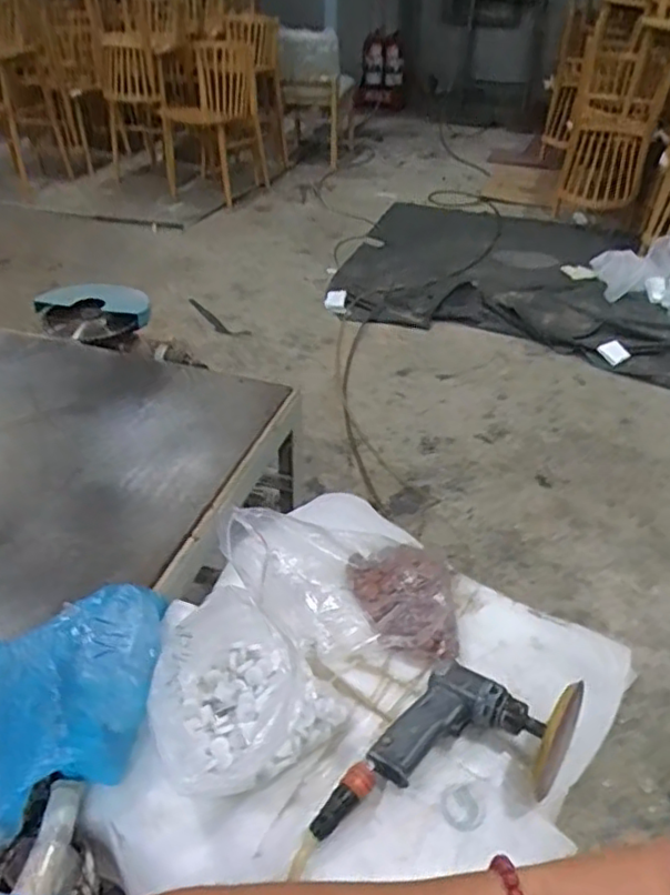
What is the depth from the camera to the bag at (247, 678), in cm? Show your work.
Edges: (168, 609), (295, 763)
True size across the view ≈ 19.5 cm
Size in the image = √((295 - 168)² + (763 - 609)²) = 200 px
Focal length ≈ 680 px
Depth = focal length × true size / size in the image = 680 × 19.5 / 200 = 66.3 cm
